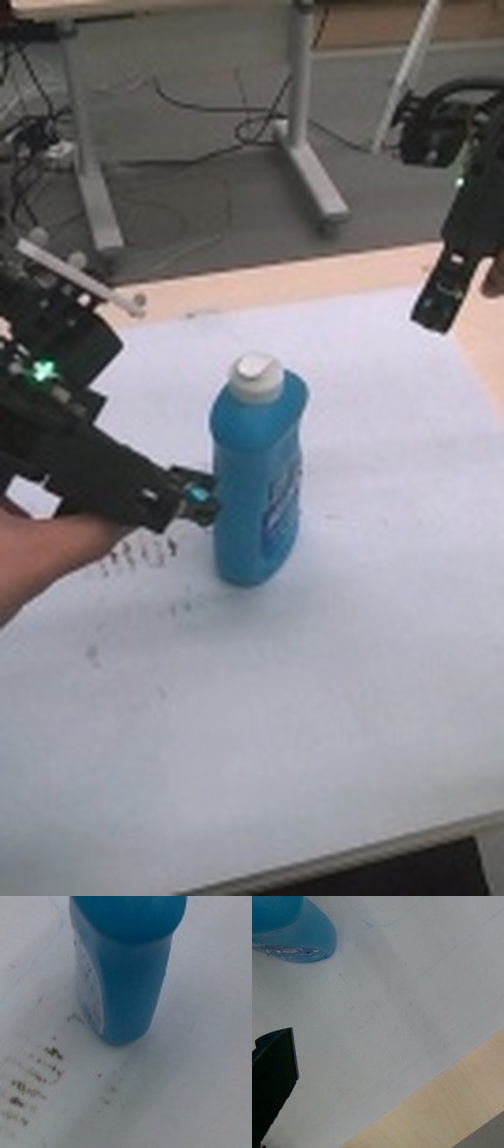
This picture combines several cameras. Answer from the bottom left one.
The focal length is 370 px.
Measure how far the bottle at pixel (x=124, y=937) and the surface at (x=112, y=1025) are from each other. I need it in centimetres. 10.7
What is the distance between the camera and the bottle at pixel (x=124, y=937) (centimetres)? 15.3
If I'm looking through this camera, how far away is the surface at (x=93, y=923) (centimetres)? 15.4
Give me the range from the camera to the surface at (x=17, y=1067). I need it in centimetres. 28.7
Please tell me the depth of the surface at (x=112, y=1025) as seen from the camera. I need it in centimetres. 25.3
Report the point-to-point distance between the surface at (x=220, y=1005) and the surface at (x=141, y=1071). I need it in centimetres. 9.1
